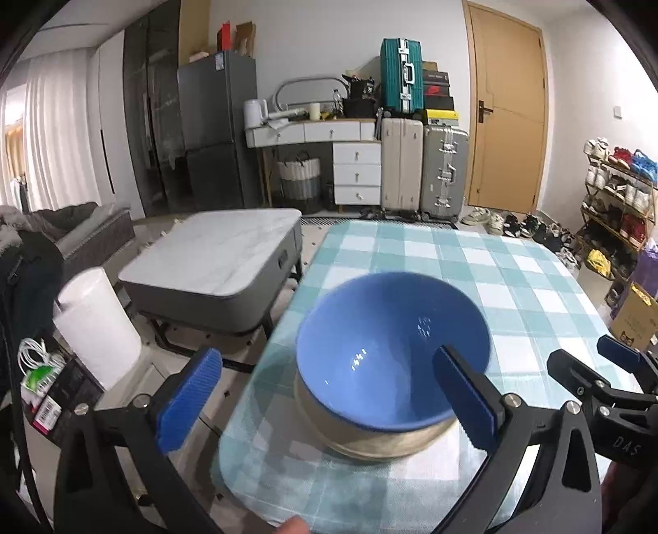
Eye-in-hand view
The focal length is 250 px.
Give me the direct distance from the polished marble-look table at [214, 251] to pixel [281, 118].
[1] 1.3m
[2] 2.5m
1
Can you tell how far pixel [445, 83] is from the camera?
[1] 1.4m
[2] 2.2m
1
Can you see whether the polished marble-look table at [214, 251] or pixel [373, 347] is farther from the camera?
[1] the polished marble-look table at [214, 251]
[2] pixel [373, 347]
1
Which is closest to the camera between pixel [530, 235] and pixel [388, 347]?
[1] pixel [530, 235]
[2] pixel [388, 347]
2
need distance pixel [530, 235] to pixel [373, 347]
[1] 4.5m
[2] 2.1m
2
